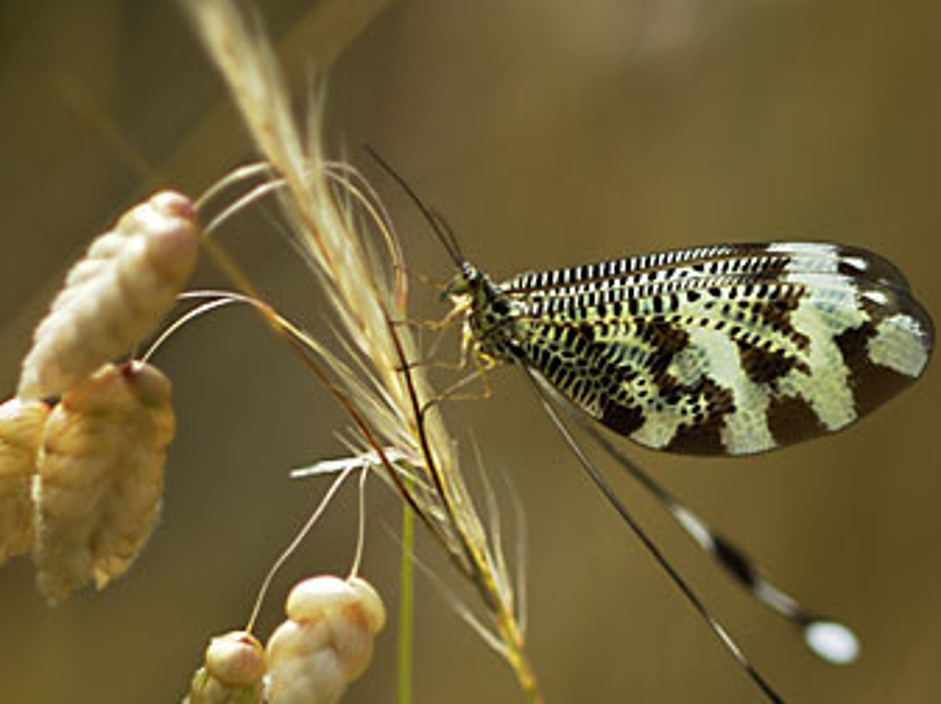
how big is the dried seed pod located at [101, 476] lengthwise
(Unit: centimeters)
Roughly 1.4 cm.
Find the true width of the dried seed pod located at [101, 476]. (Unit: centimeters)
I'd say 0.7 cm.
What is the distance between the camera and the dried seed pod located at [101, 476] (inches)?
I'd estimate 5.0 in.
